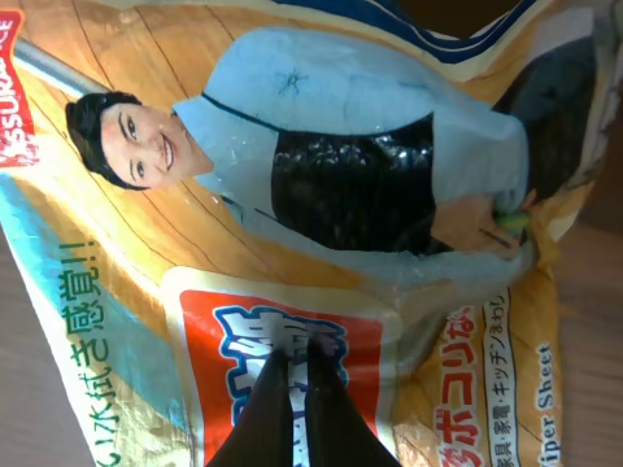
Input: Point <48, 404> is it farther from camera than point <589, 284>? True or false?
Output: true
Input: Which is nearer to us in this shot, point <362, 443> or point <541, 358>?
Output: Of point <362, 443> and point <541, 358>, nearest the camera position is point <362, 443>.
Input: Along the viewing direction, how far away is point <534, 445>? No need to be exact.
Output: Point <534, 445> sits 5 inches from the camera.
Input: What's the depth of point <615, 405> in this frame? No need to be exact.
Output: From where the picture was taken, point <615, 405> is about 5 inches away.
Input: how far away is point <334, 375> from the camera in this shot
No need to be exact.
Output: Point <334, 375> is at a depth of 3 inches.
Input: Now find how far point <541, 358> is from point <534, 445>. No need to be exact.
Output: Going straight from point <534, 445> to point <541, 358> covers 1 inch.
